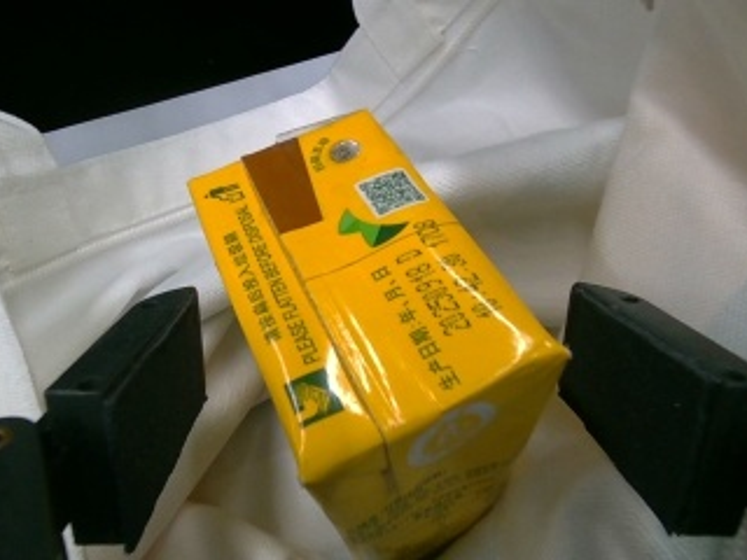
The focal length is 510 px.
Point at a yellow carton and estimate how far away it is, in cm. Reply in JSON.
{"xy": [407, 355], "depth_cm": 7.1}
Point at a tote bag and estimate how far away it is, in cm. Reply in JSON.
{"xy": [610, 124], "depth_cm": 13.9}
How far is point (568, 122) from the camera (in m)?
0.18
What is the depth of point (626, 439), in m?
0.07
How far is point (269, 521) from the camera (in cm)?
15.8
